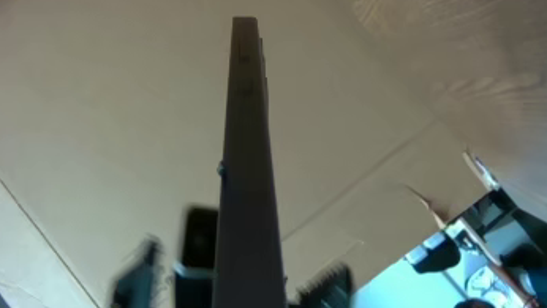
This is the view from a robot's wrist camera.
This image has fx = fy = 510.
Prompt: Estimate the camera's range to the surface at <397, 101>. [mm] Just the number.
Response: 874

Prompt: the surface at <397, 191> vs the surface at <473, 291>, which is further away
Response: surface at <473, 291>

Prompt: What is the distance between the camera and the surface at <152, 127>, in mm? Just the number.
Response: 882

